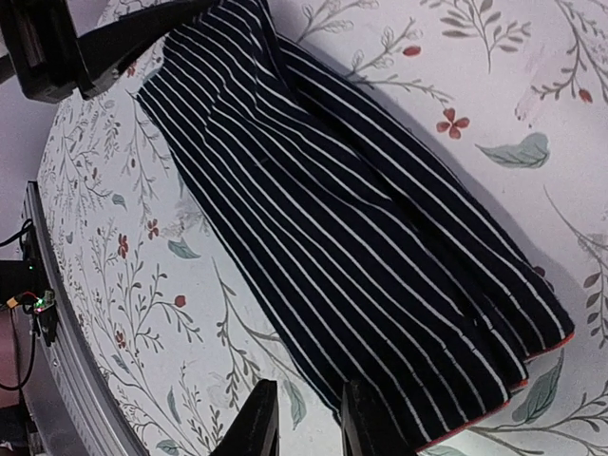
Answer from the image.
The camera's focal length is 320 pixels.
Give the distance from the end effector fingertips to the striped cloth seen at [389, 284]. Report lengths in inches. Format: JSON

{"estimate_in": 1.7}

